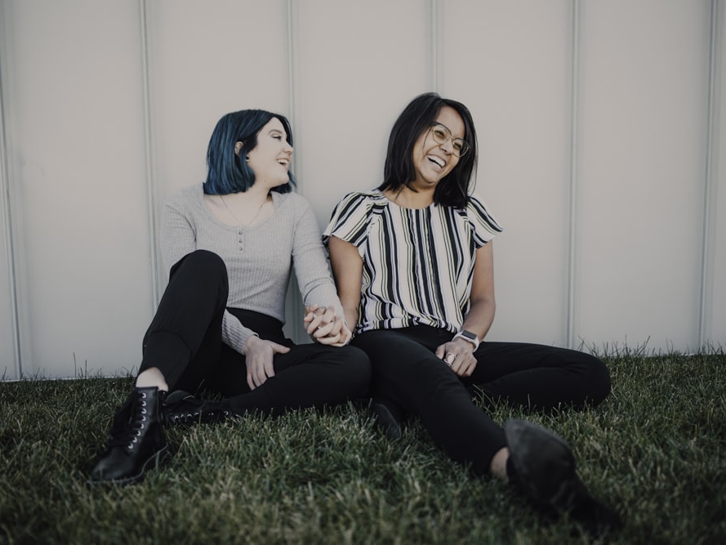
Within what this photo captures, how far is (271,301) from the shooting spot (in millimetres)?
1839

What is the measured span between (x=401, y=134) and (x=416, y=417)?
1043 mm

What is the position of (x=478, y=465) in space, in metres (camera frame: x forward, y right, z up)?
(1.11, 0.25, -0.42)

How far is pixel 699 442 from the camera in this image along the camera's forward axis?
1.34 meters

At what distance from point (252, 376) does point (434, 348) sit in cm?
60

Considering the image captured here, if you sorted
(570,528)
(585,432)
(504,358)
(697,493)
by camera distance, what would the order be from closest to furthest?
(570,528), (697,493), (585,432), (504,358)

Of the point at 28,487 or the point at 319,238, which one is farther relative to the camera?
the point at 319,238

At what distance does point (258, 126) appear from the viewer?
184cm

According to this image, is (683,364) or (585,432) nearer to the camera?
(585,432)

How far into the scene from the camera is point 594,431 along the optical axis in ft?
4.48

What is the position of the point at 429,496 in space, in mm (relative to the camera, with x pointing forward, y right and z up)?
(1034, 137, -459)

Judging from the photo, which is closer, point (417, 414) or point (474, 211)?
point (417, 414)

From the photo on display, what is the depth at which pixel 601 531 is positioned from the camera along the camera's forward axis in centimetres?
91

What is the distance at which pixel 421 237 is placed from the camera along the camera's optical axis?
6.18 feet

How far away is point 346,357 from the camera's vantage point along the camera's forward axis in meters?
1.47

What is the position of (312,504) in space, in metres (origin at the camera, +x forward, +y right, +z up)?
(1.00, -0.10, -0.46)

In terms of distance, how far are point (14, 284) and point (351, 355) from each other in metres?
1.65

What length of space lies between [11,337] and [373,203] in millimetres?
1717

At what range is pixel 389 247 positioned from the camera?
1.85m

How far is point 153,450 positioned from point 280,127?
122 centimetres

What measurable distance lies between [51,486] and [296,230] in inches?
43.2

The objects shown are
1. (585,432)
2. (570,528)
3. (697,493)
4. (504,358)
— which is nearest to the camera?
(570,528)

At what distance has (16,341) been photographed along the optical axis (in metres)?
2.18
